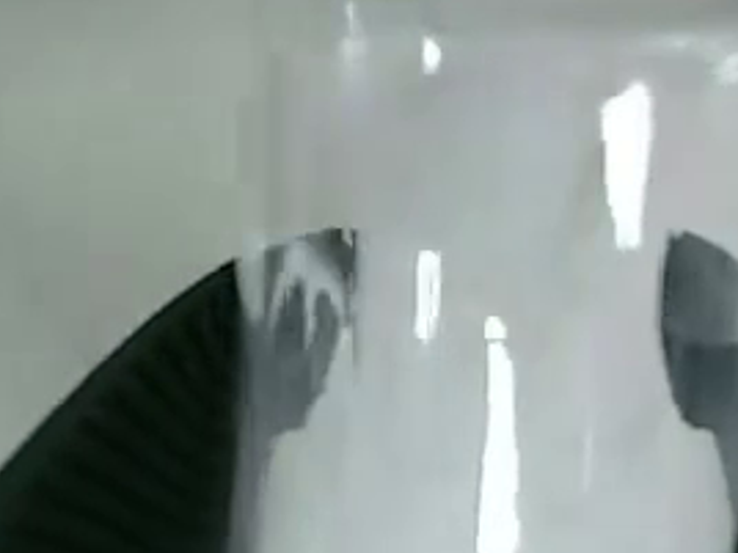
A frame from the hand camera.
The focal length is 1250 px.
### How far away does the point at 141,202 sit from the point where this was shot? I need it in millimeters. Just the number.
174

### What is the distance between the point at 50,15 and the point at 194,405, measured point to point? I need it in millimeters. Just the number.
74

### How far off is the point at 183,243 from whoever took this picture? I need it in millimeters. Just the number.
176

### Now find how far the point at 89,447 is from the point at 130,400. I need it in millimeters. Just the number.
7

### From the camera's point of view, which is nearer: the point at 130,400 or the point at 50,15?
point at 130,400

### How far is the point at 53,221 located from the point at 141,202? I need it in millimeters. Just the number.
12

